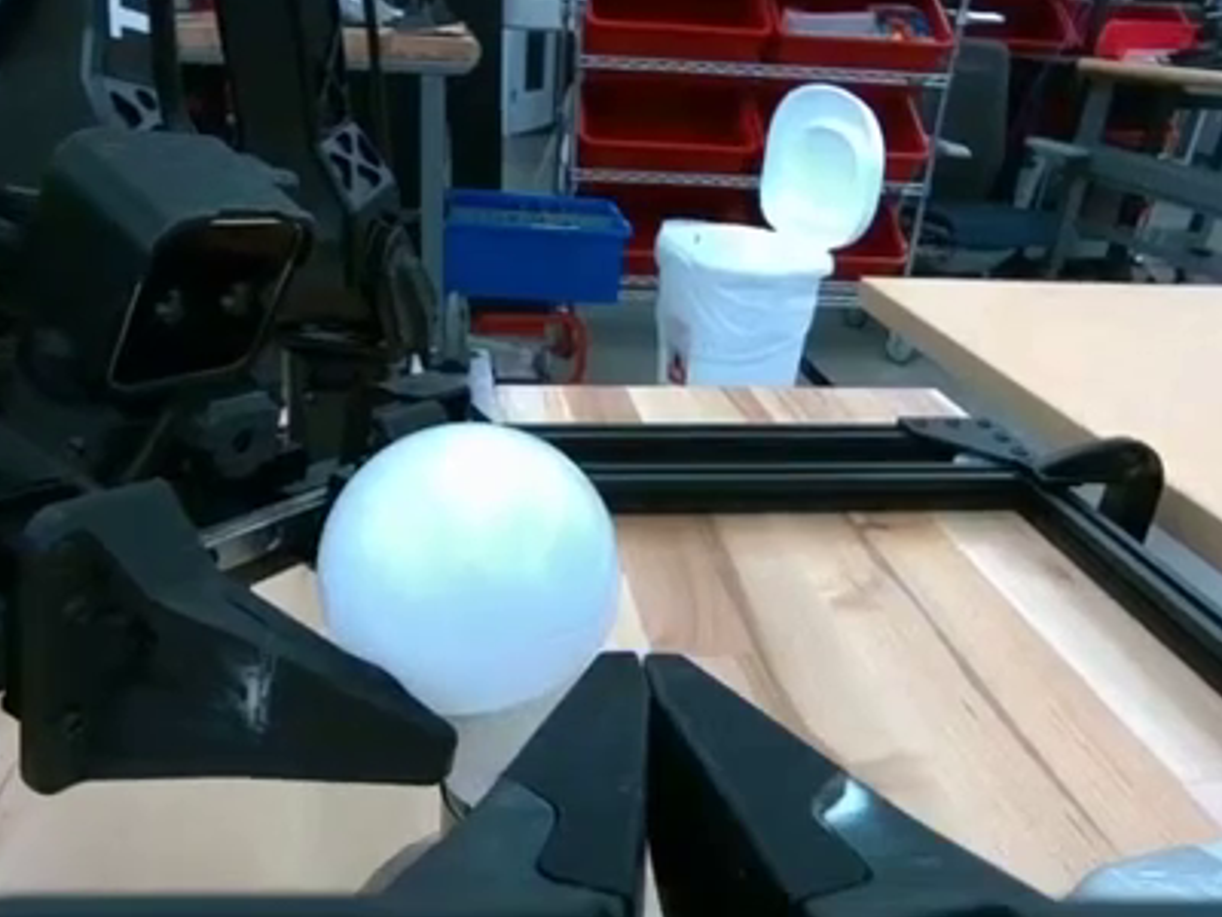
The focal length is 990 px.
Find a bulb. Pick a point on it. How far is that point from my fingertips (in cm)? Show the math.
Where the fingertips would meet: at (641, 684), depth: about 10.9 cm
Bulb: at (465, 542), depth: about 18.8 cm
Forward = object depth - fingertip depth = 18.8 - 10.9 = 7.9 cm
Right of the fingertips: about -2.5 cm
Down from the fingertips: about -1.3 cm
Distance = sqrt(forward^2 + right^2 + down^2) = sqrt(7.9^2 + (-2.5)^2 + (-1.3)^2) = 8.4 cm
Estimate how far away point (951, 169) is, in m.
3.206
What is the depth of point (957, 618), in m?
0.429
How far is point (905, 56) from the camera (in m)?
2.758
